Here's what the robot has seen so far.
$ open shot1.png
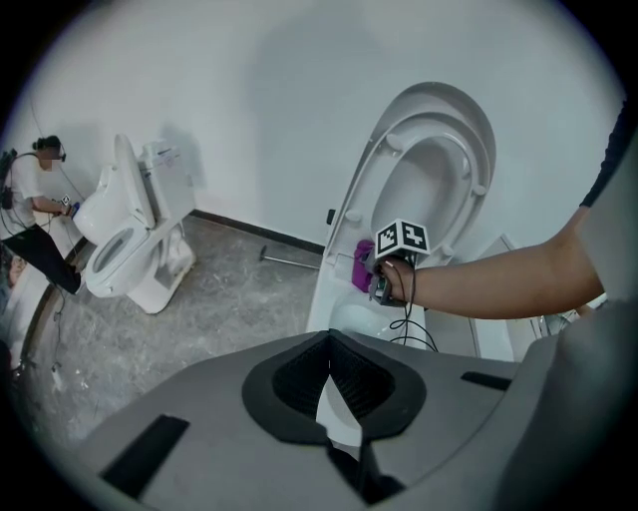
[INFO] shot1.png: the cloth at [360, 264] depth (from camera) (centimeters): 41.4
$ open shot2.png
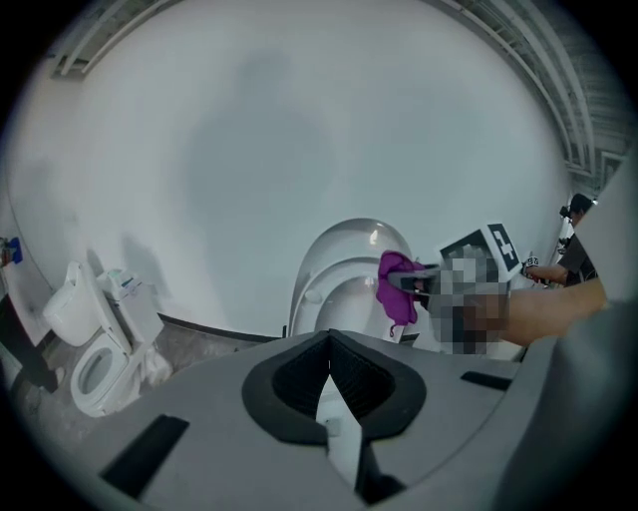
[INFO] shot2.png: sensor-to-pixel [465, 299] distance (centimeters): 12.9
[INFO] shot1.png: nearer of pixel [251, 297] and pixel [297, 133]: pixel [297, 133]
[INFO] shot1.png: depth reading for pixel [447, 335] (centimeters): 60.1
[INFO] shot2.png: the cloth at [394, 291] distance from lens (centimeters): 25.3
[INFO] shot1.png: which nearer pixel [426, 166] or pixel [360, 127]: pixel [426, 166]
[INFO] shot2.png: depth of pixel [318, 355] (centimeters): 9.1
